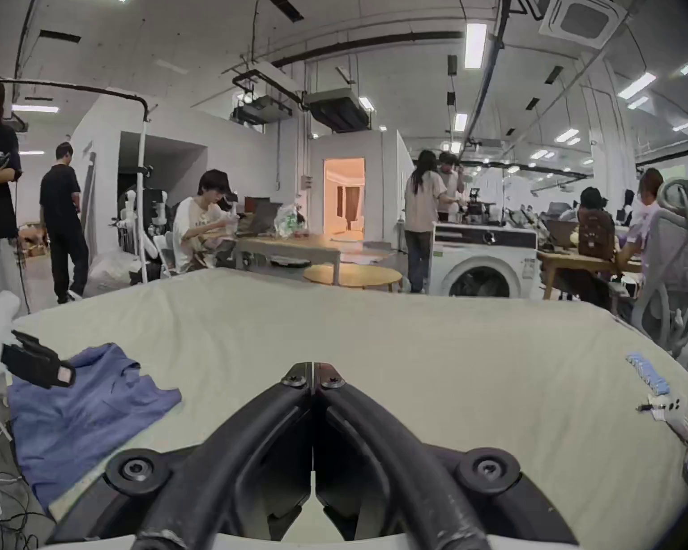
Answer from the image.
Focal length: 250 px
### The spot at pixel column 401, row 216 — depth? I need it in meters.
6.24 metres

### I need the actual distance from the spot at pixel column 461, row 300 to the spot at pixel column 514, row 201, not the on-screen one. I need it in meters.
7.43 metres

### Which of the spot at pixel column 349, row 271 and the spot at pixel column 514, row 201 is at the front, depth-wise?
the spot at pixel column 349, row 271

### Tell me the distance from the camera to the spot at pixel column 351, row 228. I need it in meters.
6.58 metres

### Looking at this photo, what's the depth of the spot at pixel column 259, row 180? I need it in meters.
5.61 metres

